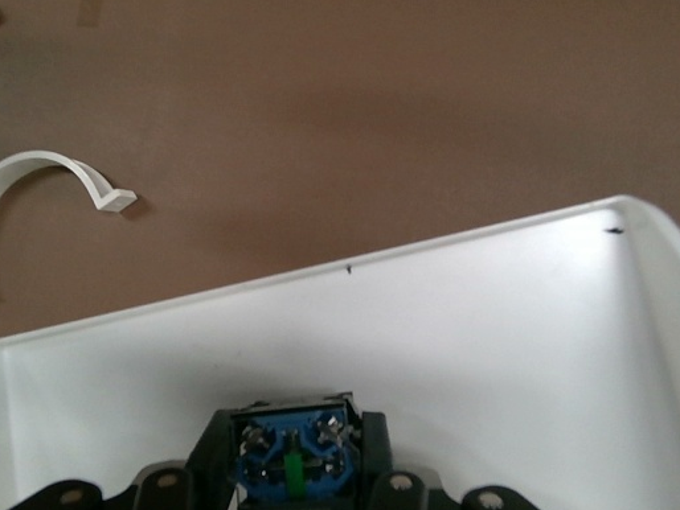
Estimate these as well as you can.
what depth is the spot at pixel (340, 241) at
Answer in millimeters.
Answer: Maybe 408 millimeters.
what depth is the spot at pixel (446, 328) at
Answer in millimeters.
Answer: Maybe 184 millimeters.
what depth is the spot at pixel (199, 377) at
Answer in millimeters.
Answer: Maybe 203 millimeters.
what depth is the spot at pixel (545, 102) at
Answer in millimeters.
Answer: Maybe 388 millimeters.
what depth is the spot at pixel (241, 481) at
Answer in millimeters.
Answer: Maybe 143 millimeters.
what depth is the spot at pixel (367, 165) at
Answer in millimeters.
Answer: Maybe 410 millimeters.
